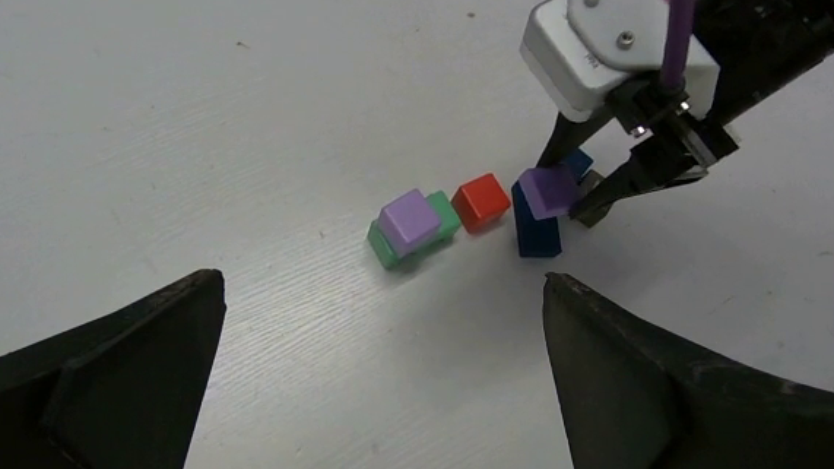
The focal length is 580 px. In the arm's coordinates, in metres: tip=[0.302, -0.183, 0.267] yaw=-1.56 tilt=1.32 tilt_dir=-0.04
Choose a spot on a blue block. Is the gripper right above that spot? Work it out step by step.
Blue block: pixel (539, 237)
Spot straight below the gripper: (321, 403)
Gap right in the picture ≈ 0.156 m
Gap up in the picture ≈ 0.122 m
Picture right, in the arm's axes = (cos(yaw), sin(yaw)) = (cos(-1.56), sin(-1.56)) = (0.011, -1.000)
Picture up, in the arm's axes = (-sin(yaw), cos(yaw)) = (1.000, 0.011)
Move = gap right × picture right + gap up × picture up = 0.156 × (0.011, -1.000) + 0.122 × (1.000, 0.011) = (0.124, -0.155) m
Target = tip + move = (0.302, -0.183) + (0.124, -0.155) = (0.426, -0.338) m
Length of the move = √(0.124² + (-0.155)²) = 0.198 m
Lined up (within 0.02 m)? 0.198 ≥ 0.02, so no
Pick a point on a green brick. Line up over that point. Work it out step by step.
Green brick: pixel (438, 200)
Spot straight below the gripper: (321, 403)
Gap right in the picture ≈ 0.074 m
Gap up in the picture ≈ 0.138 m
Picture right, in the arm's axes = (cos(yaw), sin(yaw)) = (cos(-1.56), sin(-1.56)) = (0.011, -1.000)
Picture up, in the arm's axes = (-sin(yaw), cos(yaw)) = (1.000, 0.011)
Move = gap right × picture right + gap up × picture up = 0.074 × (0.011, -1.000) + 0.138 × (1.000, 0.011) = (0.139, -0.072) m
Target = tip + move = (0.302, -0.183) + (0.139, -0.072) = (0.441, -0.255) m
Length of the move = √(0.139² + (-0.072)²) = 0.157 m
Already lined up (within 0.02 m)? 0.157 ≥ 0.02, so no
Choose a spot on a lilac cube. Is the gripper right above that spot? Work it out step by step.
Lilac cube: pixel (409, 221)
Spot straight below the gripper: (321, 403)
Gap right in the picture ≈ 0.047 m
Gap up in the picture ≈ 0.107 m
Picture right, in the arm's axes = (cos(yaw), sin(yaw)) = (cos(-1.56), sin(-1.56)) = (0.011, -1.000)
Picture up, in the arm's axes = (-sin(yaw), cos(yaw)) = (1.000, 0.011)
Move = gap right × picture right + gap up × picture up = 0.047 × (0.011, -1.000) + 0.107 × (1.000, 0.011) = (0.108, -0.046) m
Target = tip + move = (0.302, -0.183) + (0.108, -0.046) = (0.410, -0.229) m
Length of the move = √(0.108² + (-0.046)²) = 0.117 m
Lined up (within 0.02 m)? 0.117 ≥ 0.02, so no
